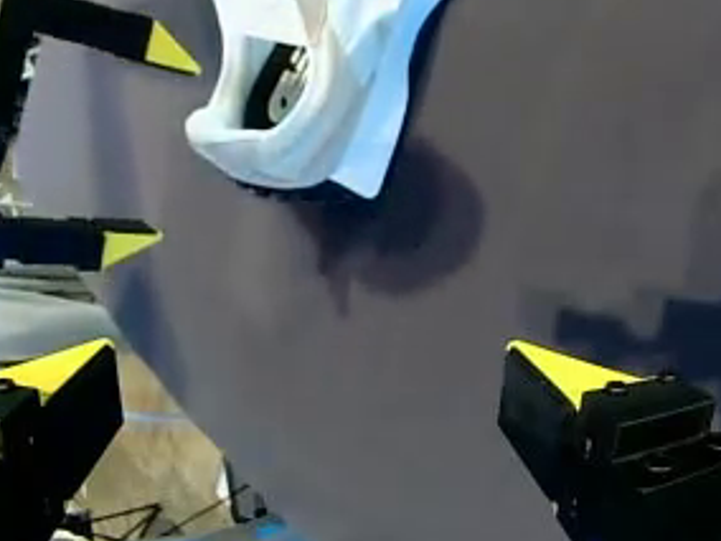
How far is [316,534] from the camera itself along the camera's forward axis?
1.310ft

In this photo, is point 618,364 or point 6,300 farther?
point 6,300

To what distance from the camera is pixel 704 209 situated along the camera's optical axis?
0.744 feet

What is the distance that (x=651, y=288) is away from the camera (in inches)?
9.75

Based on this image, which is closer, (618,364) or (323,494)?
(618,364)

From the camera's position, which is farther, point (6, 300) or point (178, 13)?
point (6, 300)

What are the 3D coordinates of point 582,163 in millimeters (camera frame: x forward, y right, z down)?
(266, 120, -52)

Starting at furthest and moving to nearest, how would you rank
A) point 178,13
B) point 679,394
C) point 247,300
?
point 178,13
point 247,300
point 679,394

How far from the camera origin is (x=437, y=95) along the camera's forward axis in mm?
317

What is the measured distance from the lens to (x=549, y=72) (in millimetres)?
271

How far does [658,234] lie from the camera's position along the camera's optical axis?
24.4cm

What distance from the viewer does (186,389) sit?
500mm

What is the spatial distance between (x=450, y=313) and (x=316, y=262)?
0.11 m

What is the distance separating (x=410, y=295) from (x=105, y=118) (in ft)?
1.60

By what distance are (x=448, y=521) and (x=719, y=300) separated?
21.4cm

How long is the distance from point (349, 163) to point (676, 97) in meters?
0.19

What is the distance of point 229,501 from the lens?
1127 millimetres

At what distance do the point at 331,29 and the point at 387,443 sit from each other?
265 millimetres

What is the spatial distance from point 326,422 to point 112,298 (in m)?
0.35

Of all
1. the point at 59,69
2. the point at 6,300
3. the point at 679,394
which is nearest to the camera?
the point at 679,394

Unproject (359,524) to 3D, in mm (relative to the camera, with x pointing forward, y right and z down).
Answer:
(373, 3, 194)

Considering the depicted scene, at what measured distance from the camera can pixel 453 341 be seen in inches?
12.65

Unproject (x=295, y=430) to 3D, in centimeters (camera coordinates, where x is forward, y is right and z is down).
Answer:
(40.9, -4.8, 12.8)
